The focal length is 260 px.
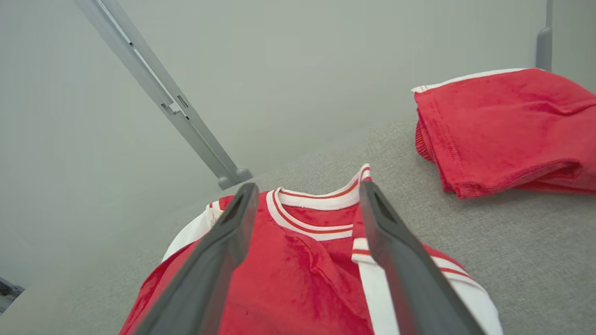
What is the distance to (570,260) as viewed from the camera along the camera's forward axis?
6.47 inches

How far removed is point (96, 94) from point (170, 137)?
0.21 metres

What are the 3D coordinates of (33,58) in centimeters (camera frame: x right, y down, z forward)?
(-64.1, -26.6, 59.4)

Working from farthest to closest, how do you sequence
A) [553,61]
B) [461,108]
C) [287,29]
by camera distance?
1. [553,61]
2. [287,29]
3. [461,108]

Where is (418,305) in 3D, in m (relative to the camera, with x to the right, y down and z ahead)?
(0.030, 0.034, 0.062)

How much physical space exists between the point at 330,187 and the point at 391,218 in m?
0.24

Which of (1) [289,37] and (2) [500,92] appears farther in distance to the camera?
(1) [289,37]

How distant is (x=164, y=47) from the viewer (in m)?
0.61

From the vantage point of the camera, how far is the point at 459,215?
224 mm

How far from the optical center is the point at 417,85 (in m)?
0.71

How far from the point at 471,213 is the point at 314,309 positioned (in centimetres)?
15.7

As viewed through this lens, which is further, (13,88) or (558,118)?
(13,88)

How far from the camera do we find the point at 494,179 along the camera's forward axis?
0.672ft

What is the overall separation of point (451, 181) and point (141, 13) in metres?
0.70

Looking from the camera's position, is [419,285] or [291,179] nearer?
[419,285]

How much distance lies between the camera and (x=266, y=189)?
0.40 meters

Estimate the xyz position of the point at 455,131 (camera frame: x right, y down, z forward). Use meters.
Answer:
(0.149, -0.034, 0.241)

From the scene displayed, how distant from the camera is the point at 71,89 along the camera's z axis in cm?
64.1

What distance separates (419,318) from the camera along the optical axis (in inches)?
2.35

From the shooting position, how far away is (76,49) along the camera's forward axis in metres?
0.60

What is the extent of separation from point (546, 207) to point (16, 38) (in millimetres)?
998

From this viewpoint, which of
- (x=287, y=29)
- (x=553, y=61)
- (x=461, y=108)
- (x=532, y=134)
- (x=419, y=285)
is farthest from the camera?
(x=553, y=61)

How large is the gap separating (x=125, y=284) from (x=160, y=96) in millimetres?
486
